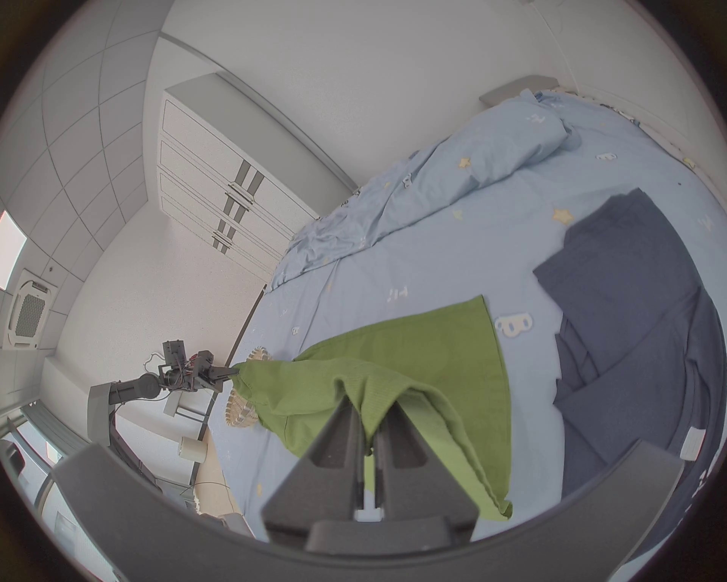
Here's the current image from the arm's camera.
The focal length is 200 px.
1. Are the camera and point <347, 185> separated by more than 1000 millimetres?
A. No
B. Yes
B
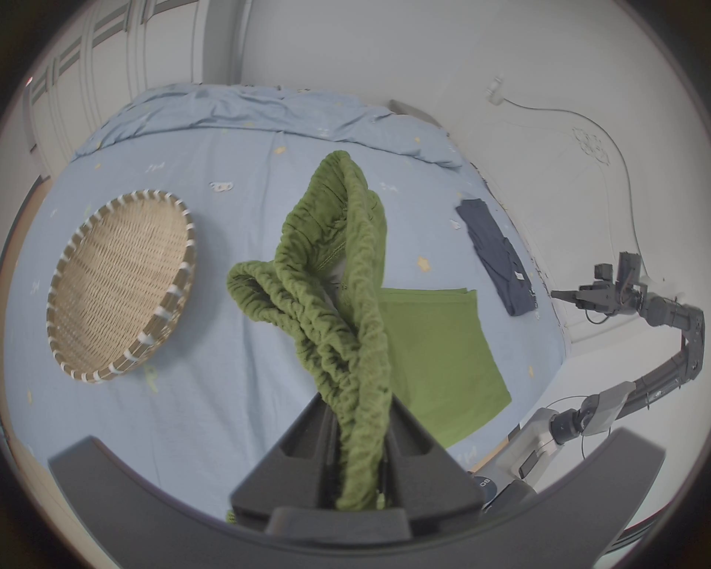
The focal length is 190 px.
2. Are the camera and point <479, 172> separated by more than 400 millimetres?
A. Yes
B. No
A
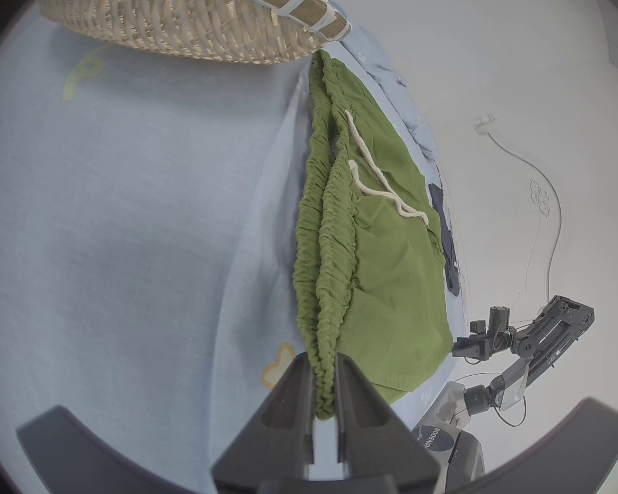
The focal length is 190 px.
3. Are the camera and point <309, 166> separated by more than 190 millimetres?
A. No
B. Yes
A
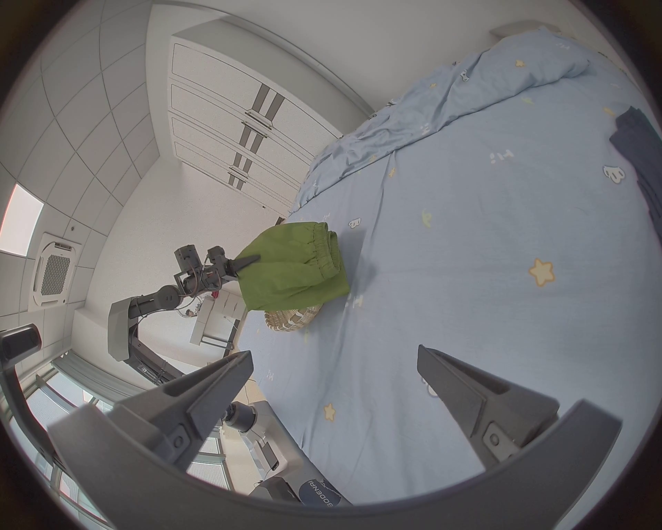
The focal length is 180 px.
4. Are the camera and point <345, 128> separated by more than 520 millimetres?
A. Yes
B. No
A
